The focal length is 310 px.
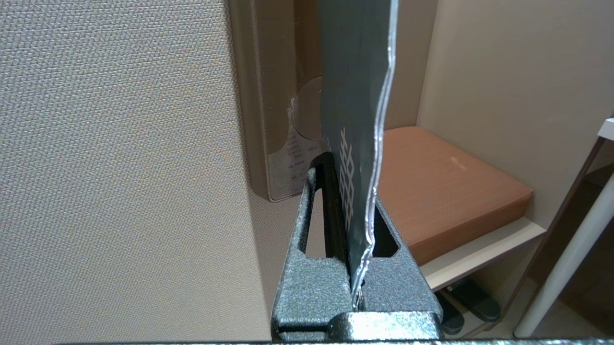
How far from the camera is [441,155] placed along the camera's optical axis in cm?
88.5

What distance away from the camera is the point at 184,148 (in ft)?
0.54

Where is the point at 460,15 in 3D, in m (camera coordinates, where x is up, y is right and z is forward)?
(0.429, 0.406, 0.827)

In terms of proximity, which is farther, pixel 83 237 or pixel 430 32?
pixel 430 32

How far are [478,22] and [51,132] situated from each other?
3.053ft

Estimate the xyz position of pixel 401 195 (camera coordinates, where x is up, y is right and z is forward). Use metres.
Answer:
(-0.044, 0.215, 0.717)

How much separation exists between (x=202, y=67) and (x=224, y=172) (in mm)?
60

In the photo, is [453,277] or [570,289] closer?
[453,277]

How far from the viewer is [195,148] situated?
16.7 cm

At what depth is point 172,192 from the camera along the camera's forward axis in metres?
0.17

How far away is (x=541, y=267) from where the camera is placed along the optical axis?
87.6cm

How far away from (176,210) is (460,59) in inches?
35.92

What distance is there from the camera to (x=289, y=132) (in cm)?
17.0

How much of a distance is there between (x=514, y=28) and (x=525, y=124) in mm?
226

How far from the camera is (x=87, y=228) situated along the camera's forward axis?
0.16 m

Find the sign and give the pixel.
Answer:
[352, 96]

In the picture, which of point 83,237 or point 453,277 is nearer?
point 83,237

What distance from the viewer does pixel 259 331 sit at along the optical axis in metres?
0.28
